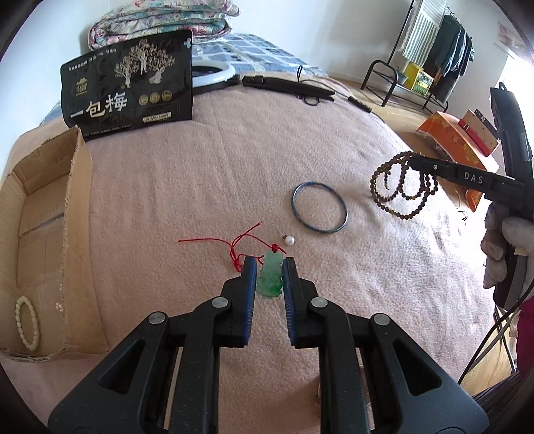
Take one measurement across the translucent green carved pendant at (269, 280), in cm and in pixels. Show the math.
Real size ~ 2.9 cm
Opposite edges: (268, 298), (272, 250)
Size in pixels = sqrt((272 - 268)**2 + (298 - 250)**2) = 48 px
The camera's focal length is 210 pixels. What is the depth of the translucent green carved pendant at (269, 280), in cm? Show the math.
Depth = focal length * real size / size in pixels = 210 * 2.9 / 48 = 12.7 cm
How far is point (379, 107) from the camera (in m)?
1.409
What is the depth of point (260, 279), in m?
0.116
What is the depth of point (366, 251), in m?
0.209
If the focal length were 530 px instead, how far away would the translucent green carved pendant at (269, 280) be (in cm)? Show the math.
Depth = focal length * real size / size in pixels = 530 * 2.9 / 48 = 32.0 cm
